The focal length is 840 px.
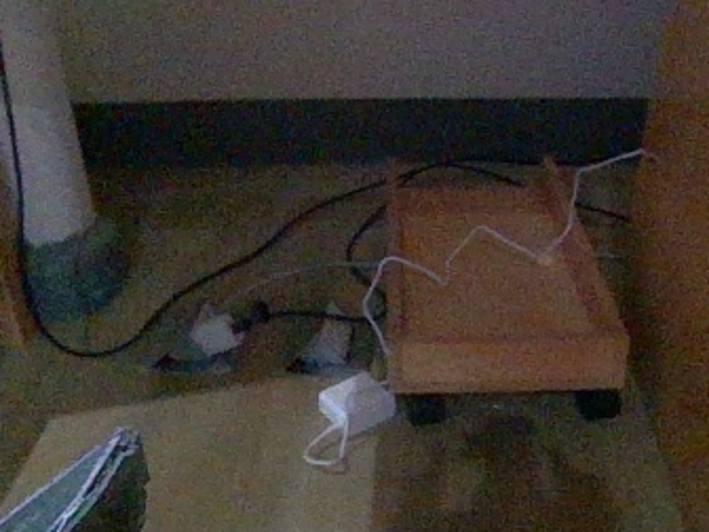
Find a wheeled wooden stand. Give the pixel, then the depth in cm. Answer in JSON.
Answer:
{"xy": [501, 305], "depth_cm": 98.2}

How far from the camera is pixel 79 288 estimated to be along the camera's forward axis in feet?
3.615

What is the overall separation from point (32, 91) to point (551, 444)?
2.318 feet

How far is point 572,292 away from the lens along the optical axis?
3.263 feet

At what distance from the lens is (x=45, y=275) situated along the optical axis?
1079 mm

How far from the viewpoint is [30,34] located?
97.5 centimetres

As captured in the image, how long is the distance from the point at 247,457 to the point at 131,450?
2.648 ft

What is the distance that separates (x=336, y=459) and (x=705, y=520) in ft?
1.191

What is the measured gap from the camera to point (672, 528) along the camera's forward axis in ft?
2.526

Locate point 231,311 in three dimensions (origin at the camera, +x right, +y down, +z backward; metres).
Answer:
(-0.158, 0.059, -1.102)

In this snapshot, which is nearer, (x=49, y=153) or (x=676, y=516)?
(x=676, y=516)

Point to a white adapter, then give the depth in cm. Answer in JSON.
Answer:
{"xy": [353, 402], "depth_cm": 89.7}

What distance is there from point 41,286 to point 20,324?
0.197 ft

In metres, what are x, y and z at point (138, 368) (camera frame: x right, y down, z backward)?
(-0.255, 0.121, -1.013)

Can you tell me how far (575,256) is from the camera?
1017 millimetres

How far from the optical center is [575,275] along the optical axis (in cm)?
100.4

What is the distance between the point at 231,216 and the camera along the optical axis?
1321 millimetres
